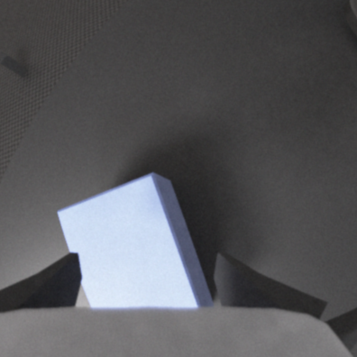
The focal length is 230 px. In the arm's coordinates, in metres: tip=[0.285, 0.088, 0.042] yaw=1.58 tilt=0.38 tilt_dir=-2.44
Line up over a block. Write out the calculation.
Block: pixel (135, 247)
Spot straight below the gripper: (162, 250)
Gap right in the image ≈ -0.014 m
Gap up in the image ≈ 0.001 m
Image right, in the arm's axes = (cos(yaw), sin(yaw)) = (cos(1.58), sin(1.58)) = (-0.009, 1.000)
Image up, in the arm's axes = (-sin(yaw), cos(yaw)) = (-1.000, -0.009)
Move = gap right × image right + gap up × image up = -0.014 × (-0.009, 1.000) + 0.001 × (-1.000, -0.009) = (-0.001, -0.014) m
Goal = tip + move = (0.285, 0.088) + (-0.001, -0.014) = (0.284, 0.074) m
Length of the move = √((-0.001)² + (-0.014)²) = 0.014 m
Lined up before moving (within 0.02 m)? 0.014 < 0.02, so yes
